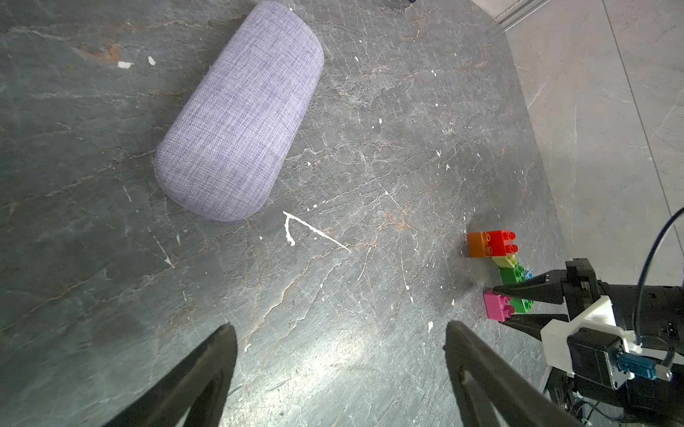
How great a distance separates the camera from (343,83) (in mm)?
245

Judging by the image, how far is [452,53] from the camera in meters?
0.420

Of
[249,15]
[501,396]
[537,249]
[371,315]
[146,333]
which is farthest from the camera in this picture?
[537,249]

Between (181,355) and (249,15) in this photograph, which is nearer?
(181,355)

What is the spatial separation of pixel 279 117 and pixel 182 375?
0.419 feet

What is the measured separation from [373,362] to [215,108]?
21.5cm

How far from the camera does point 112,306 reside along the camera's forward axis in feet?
0.392

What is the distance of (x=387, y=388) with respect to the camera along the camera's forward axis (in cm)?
20.9

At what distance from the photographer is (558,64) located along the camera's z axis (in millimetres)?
620

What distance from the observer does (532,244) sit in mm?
486

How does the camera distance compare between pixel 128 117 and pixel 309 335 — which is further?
pixel 309 335

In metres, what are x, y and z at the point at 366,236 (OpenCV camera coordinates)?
(0.024, 0.028, 0.225)

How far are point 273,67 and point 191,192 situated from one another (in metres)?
0.090

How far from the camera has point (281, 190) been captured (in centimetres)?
18.4

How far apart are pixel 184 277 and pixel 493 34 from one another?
778mm

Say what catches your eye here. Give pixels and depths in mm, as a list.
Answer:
- case (241, 115): 137 mm

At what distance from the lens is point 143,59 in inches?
5.75

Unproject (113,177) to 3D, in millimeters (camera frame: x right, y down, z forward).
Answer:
(-122, -14, 128)
